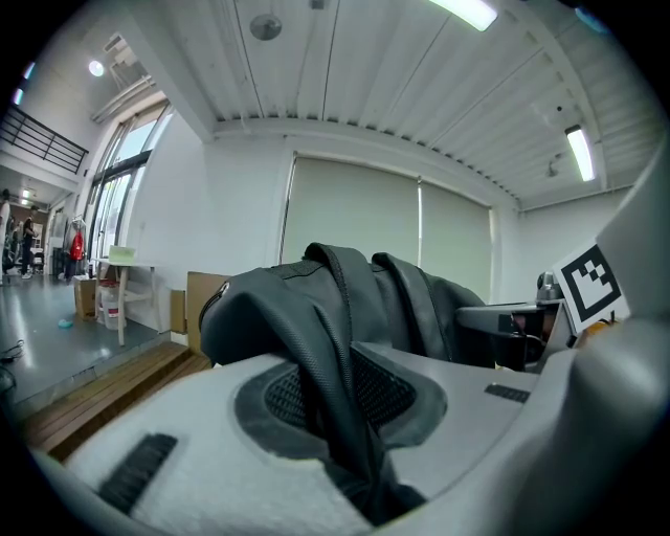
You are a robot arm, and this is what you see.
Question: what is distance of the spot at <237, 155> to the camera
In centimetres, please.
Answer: Roughly 147.1 centimetres from the viewpoint.

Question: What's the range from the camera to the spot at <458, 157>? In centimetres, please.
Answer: The spot at <458, 157> sits about 168.0 centimetres away.

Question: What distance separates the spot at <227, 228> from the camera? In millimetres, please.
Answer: I'd say 1475 millimetres.

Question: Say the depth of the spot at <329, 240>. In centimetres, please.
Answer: Depth: 180.4 centimetres.

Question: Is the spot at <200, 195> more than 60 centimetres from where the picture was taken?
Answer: yes

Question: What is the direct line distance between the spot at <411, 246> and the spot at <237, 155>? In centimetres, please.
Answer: Somewhere around 246.3 centimetres.

